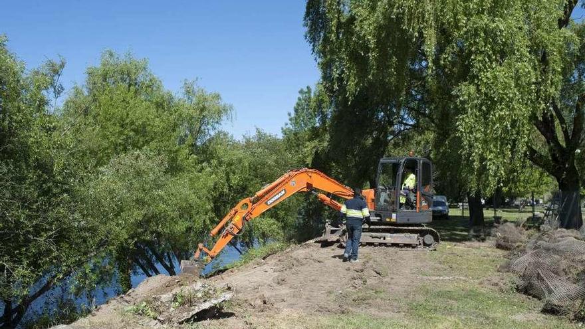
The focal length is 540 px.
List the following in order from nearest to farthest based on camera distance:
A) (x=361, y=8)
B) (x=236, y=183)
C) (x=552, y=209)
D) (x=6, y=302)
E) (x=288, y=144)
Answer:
(x=6, y=302), (x=361, y=8), (x=552, y=209), (x=236, y=183), (x=288, y=144)

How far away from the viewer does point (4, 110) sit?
1241 centimetres

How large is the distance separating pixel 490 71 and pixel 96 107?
1811 centimetres

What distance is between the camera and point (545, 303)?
8891 millimetres

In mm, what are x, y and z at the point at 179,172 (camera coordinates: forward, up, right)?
(26297, -386, -5454)

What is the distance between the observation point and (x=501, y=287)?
10.7 m

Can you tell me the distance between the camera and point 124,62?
29.0 metres

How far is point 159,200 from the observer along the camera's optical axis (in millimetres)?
20453

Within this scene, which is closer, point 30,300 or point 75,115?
point 30,300

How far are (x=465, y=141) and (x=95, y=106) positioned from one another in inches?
698

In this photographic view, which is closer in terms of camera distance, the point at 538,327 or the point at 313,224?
the point at 538,327

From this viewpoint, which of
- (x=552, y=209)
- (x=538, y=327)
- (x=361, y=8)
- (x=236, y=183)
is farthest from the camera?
(x=236, y=183)

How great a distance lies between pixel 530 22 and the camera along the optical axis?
17359 mm

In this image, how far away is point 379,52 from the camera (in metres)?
17.3

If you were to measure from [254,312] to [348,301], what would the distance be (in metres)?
1.81

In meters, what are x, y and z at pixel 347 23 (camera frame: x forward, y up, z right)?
(18.34, 4.76, 1.85)

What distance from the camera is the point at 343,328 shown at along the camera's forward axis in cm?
780

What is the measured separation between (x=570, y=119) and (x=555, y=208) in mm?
3628

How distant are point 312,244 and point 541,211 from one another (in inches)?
1543

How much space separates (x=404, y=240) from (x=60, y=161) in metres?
9.95

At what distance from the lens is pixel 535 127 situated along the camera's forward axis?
20.7m

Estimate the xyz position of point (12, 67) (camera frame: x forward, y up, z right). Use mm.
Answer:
(12586, 2248, -6491)
